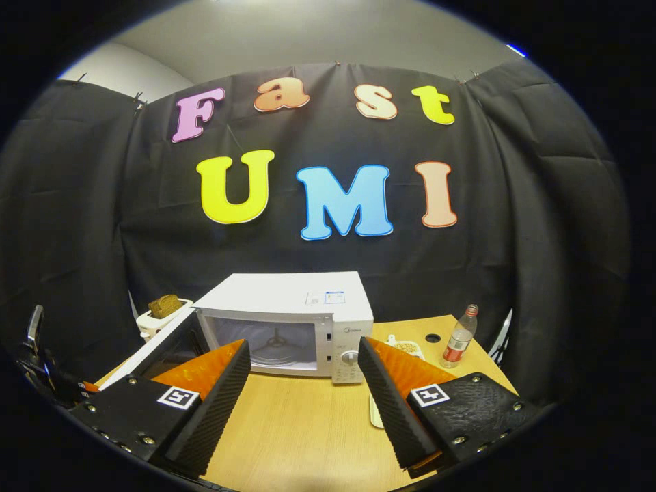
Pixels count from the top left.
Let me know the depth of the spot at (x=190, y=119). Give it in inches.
26.1 in
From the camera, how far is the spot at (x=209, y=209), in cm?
74.8 cm
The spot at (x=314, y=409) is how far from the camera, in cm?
36.4 cm
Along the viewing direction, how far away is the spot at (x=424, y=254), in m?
0.827 m
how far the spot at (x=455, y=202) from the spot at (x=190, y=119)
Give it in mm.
1215 mm
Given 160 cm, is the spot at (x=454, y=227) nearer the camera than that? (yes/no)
Yes
